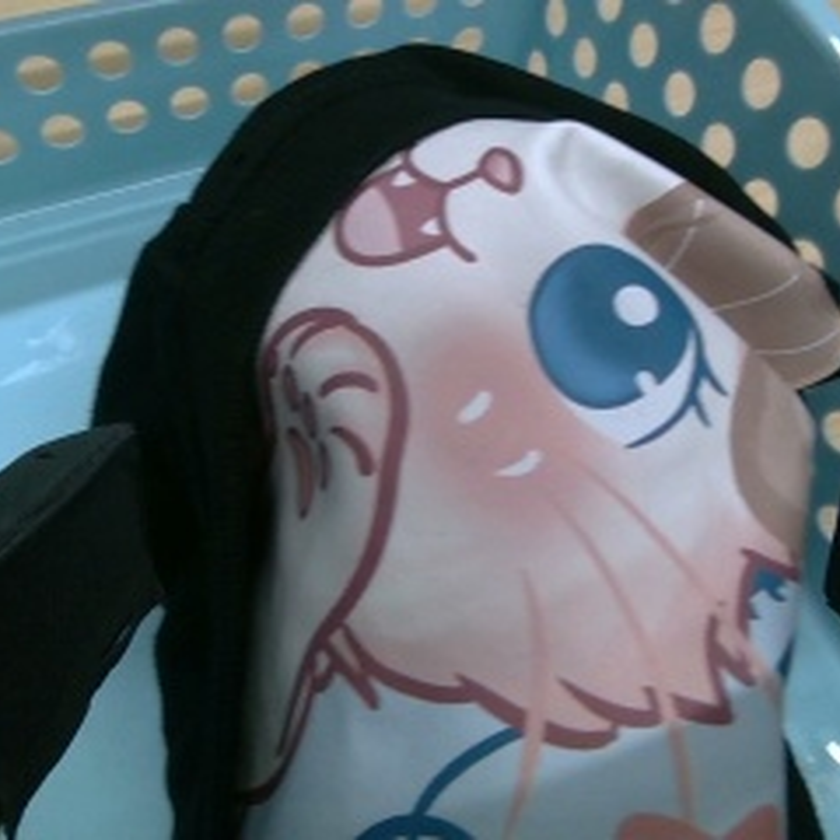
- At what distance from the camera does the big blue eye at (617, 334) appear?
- approx. 0.089 metres
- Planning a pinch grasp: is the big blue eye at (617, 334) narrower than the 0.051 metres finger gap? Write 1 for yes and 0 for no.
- 1
